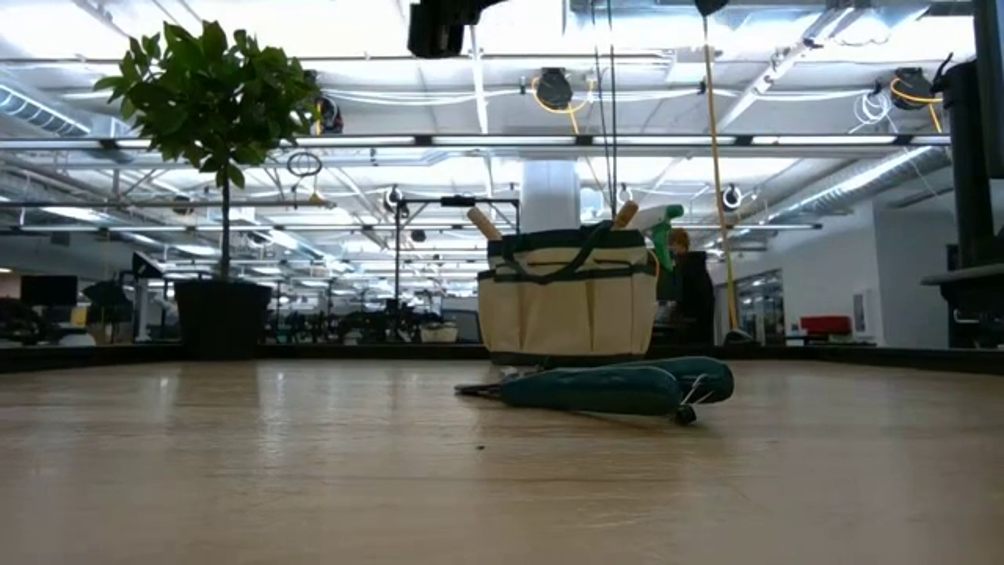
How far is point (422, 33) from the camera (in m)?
0.35
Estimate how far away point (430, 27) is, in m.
0.35
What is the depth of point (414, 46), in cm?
35.9
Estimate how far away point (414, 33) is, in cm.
35.5
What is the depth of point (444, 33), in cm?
37.4
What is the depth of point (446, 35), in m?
0.38
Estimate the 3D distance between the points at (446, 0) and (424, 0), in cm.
1.6
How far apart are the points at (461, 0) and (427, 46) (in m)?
0.04
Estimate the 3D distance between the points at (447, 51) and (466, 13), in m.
0.03
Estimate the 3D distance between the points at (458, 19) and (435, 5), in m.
0.02
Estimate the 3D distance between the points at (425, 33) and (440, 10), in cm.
1.9
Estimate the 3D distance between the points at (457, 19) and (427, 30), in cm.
2.2
